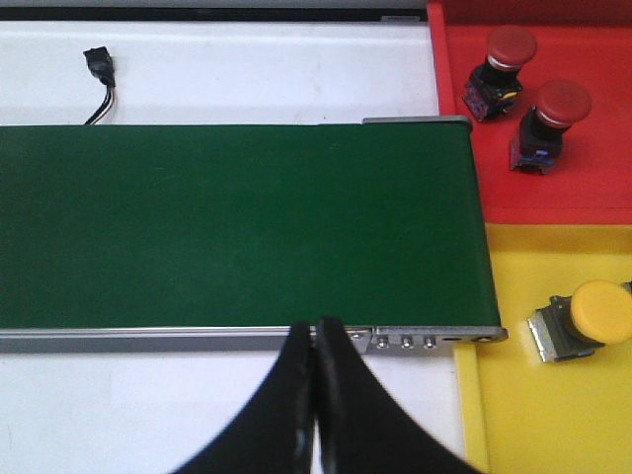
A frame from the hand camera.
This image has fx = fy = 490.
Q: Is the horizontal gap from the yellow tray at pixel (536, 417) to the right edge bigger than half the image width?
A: no
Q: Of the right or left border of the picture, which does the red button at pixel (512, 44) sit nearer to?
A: right
